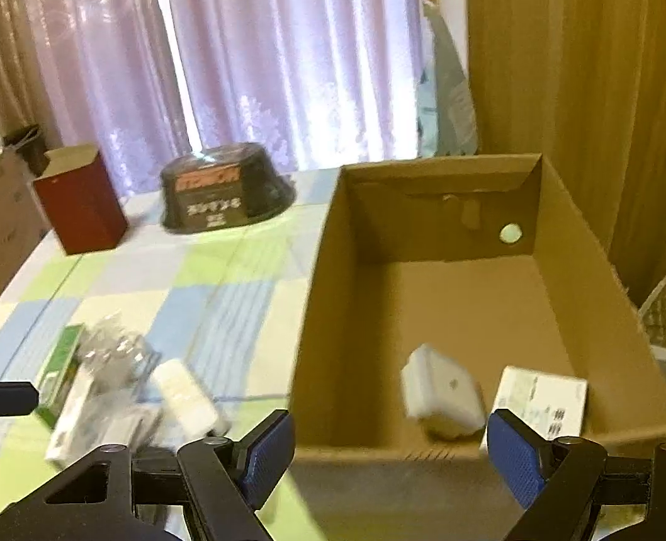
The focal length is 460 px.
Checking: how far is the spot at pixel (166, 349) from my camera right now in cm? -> 48.9 cm
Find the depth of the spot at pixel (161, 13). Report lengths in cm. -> 133.1 cm
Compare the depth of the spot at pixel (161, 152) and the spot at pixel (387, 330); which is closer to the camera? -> the spot at pixel (387, 330)
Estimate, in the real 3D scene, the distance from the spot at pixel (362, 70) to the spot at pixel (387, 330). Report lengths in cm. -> 121.8 cm
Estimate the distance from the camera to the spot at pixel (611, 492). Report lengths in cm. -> 7.1 cm
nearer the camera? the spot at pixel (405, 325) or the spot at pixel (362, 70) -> the spot at pixel (405, 325)
